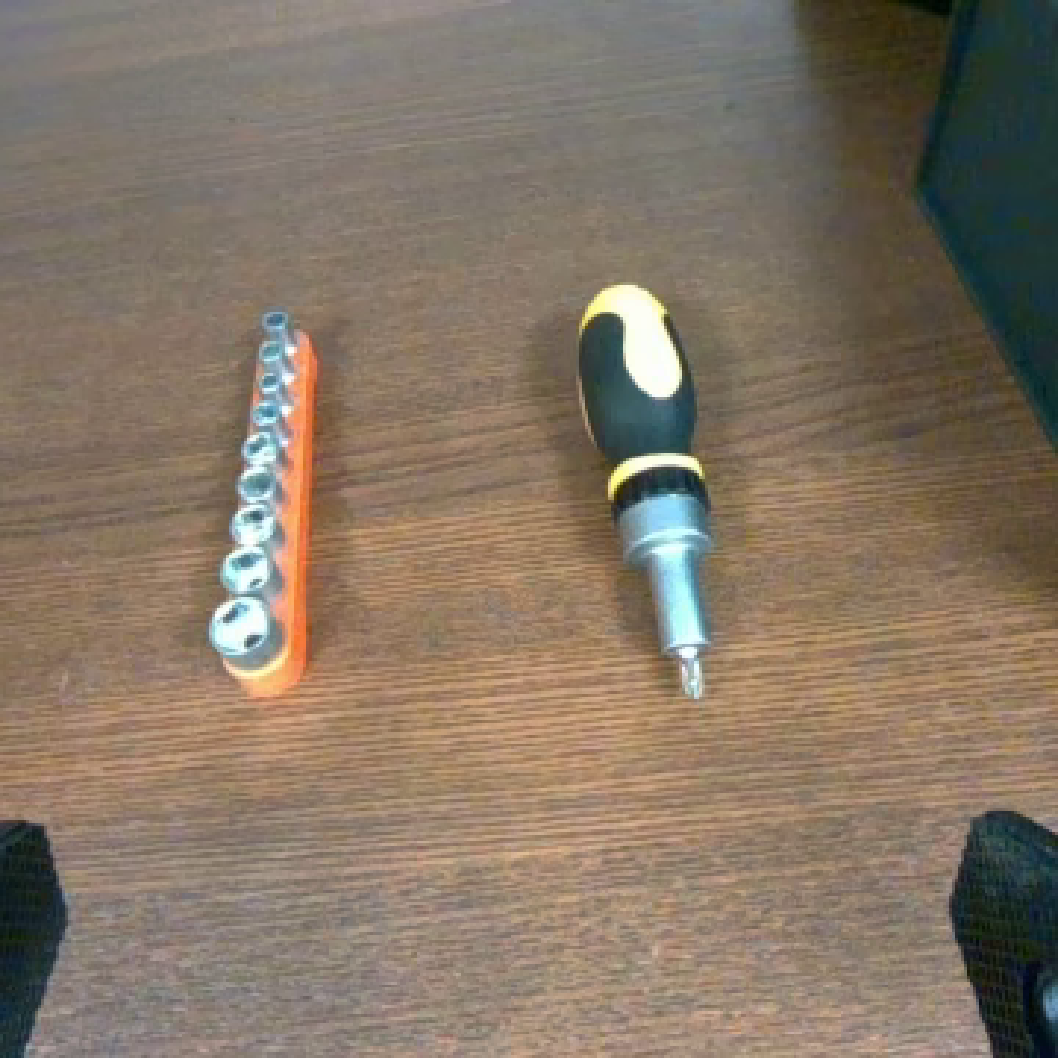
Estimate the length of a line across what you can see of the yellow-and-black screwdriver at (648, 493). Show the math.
Actual span ≈ 2.3 cm
Edges: (611, 503), (703, 480)
Apparent span = √((703 − 611)² + (503 − 480)²) = 95 px
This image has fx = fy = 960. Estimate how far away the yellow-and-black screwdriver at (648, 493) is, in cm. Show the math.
Depth = focal length × actual span / apparent span = 960 × 2.3 / 95 = 23.2 cm
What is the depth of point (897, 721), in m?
0.217
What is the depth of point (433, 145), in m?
0.366
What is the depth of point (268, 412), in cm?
27.2
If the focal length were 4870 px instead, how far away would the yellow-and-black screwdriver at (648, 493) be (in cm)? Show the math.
Depth = focal length × actual span / apparent span = 4870 × 2.3 / 95 = 117.9 cm
